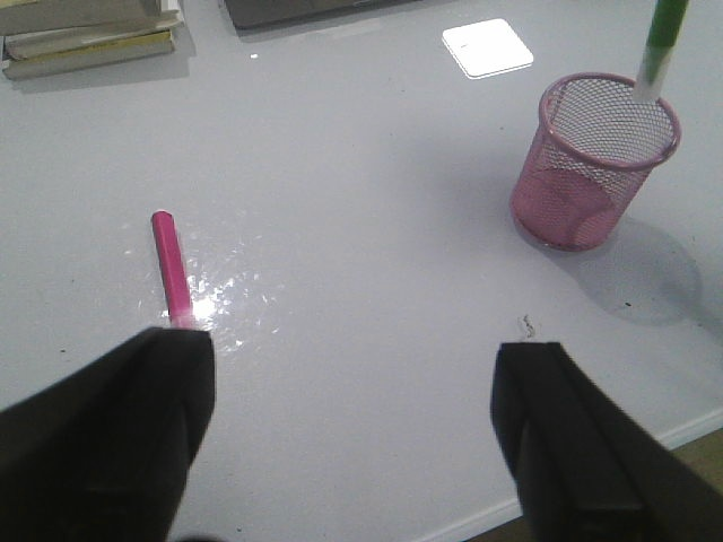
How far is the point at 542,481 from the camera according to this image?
82 mm

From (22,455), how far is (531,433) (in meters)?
0.07

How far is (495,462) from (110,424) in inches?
11.71

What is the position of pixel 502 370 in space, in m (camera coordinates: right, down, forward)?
(0.026, 0.024, 0.104)

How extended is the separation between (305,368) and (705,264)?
0.30m

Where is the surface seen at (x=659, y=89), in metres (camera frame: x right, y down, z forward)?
(0.196, -0.103, 0.369)

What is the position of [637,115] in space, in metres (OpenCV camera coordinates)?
(0.190, -0.090, 0.385)

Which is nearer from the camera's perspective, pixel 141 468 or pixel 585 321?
pixel 141 468

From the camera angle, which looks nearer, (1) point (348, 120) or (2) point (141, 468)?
(2) point (141, 468)

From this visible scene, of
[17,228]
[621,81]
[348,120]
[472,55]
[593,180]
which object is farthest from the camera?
[472,55]

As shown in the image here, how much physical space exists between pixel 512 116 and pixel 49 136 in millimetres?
408

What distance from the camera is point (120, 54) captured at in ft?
1.75

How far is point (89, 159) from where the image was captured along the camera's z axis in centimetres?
46.9

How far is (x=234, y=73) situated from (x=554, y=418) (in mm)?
509

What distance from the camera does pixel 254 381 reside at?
36.2 cm

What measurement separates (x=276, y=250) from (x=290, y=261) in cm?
1.6

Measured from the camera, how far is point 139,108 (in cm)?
50.5

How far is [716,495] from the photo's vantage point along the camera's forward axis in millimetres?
71

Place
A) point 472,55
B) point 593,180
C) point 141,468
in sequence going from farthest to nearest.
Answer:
1. point 472,55
2. point 593,180
3. point 141,468

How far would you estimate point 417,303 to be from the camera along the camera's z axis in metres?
0.40

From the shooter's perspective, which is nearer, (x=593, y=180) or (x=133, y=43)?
(x=593, y=180)

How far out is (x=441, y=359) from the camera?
37.2cm

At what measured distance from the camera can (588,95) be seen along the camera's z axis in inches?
15.49
